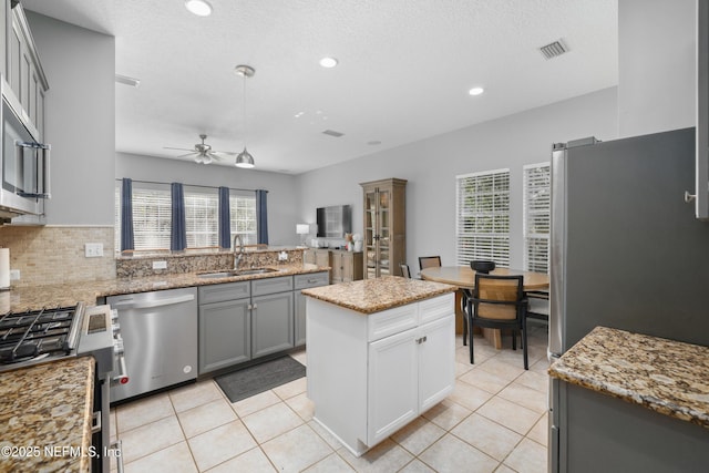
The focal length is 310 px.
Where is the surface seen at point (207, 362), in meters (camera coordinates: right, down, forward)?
(-1.28, 1.10, 2.67)

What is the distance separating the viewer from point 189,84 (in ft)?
11.1

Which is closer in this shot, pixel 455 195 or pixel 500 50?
pixel 500 50

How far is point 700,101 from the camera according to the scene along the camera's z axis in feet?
2.66

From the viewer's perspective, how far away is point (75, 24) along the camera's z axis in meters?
2.35

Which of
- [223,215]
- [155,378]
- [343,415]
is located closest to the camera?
[343,415]

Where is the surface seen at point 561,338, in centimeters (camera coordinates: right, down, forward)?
(92, 45, 136)

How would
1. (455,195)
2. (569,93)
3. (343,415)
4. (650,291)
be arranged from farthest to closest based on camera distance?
(455,195) > (569,93) > (343,415) > (650,291)

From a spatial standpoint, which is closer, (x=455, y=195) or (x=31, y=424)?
(x=31, y=424)

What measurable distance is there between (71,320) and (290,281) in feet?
6.23

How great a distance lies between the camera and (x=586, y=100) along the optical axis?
3.63 meters

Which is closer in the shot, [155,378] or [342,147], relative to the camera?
[155,378]

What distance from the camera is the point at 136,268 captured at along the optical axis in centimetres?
275

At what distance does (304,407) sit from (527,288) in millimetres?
2293

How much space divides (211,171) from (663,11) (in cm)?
776

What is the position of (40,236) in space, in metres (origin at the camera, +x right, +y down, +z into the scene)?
(-2.30, 0.00, 2.24)

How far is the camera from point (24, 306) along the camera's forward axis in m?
1.62

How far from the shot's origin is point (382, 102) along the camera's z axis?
390cm

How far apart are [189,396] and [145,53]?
301 cm

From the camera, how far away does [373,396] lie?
1726mm

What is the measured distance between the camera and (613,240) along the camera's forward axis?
1.22m

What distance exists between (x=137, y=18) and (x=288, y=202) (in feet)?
21.4

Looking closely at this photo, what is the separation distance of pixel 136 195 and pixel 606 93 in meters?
8.13
